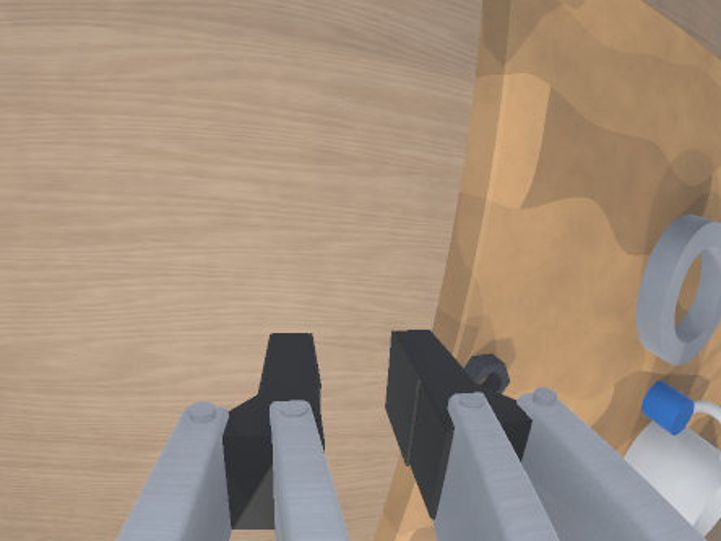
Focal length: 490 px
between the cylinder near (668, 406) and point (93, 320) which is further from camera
point (93, 320)
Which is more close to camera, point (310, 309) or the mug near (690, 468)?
mug near (690, 468)
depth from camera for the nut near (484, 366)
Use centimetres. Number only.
26.4
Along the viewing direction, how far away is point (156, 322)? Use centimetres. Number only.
85.4
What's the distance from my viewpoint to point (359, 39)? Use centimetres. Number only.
85.0
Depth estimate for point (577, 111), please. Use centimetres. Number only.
25.8
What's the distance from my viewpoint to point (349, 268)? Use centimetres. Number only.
97.1
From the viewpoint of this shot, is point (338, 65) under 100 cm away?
Yes
